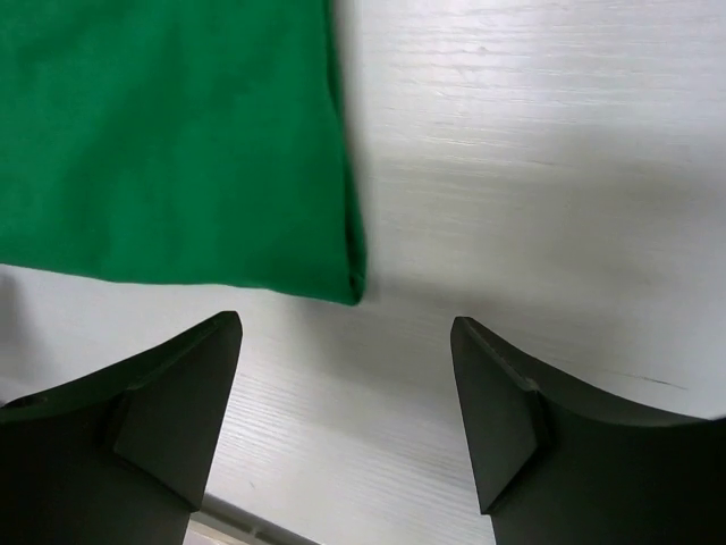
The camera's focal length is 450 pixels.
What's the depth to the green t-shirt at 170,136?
It's about 0.168 m away.
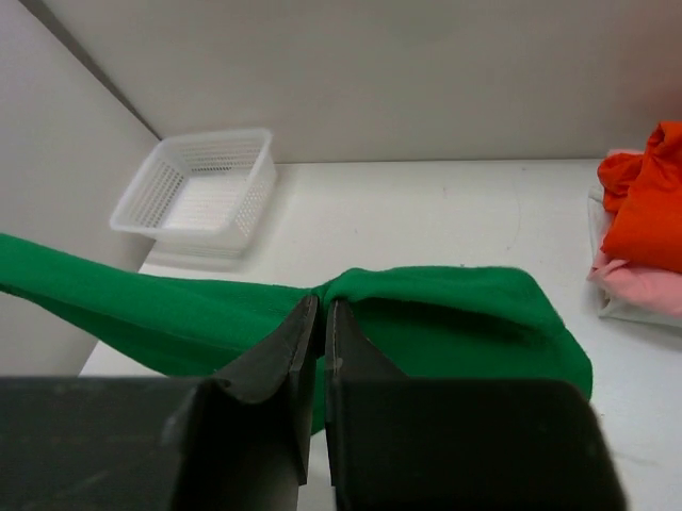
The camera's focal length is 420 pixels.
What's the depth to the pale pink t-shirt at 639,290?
It's about 0.462 m away.
